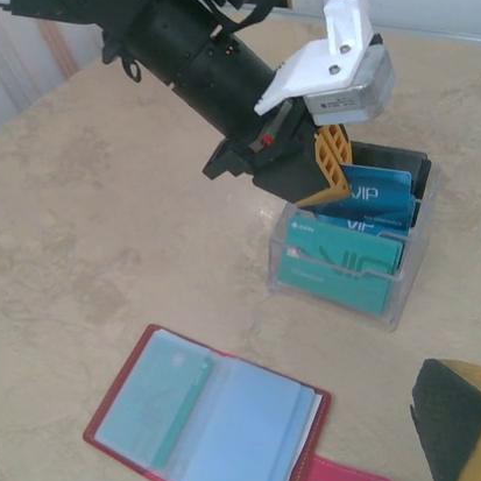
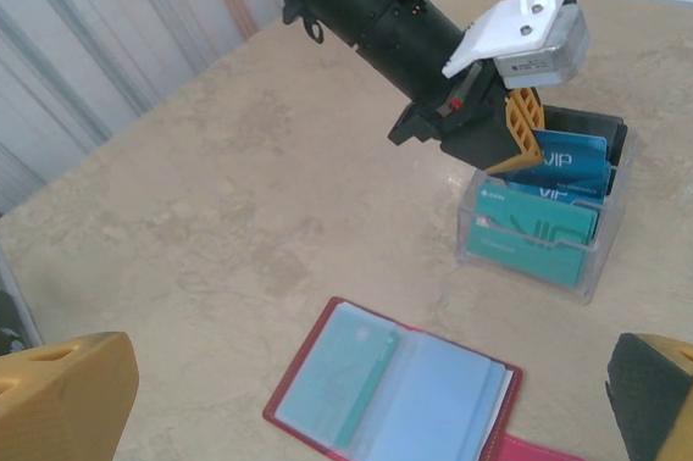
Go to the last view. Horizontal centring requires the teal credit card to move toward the left.
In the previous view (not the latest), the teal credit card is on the right.
